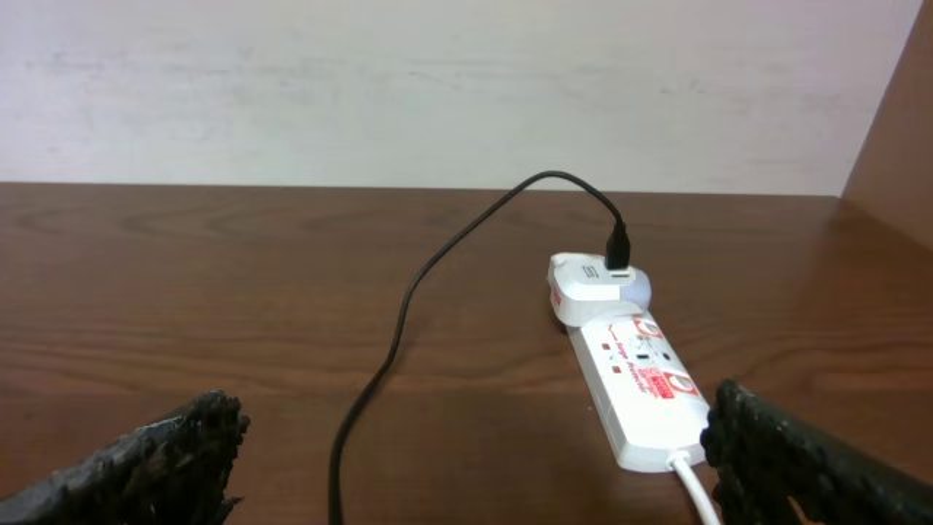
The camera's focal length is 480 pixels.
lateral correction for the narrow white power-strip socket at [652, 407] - right
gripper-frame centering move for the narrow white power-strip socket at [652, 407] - right 11 cm, then down 12 cm
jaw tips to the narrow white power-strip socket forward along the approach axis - 15 cm
